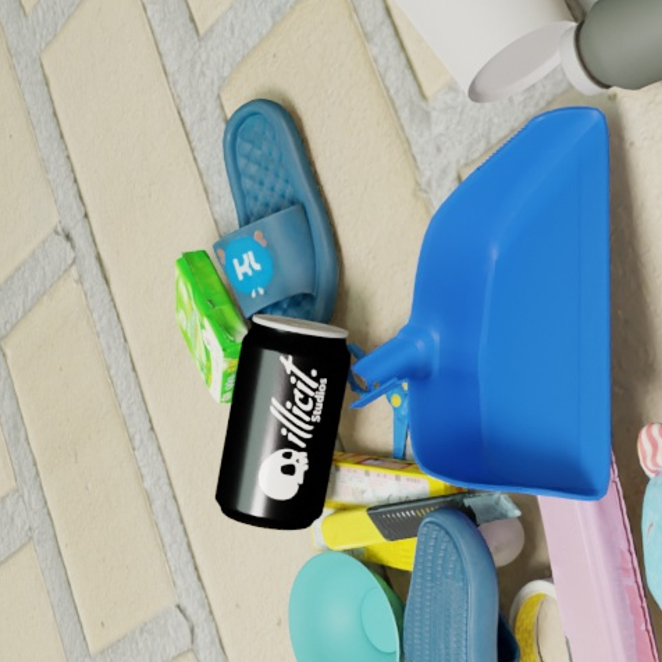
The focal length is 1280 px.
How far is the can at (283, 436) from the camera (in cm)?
93.2
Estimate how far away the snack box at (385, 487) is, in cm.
94.4
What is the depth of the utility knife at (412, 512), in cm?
88.7
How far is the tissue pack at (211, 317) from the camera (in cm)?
103.9
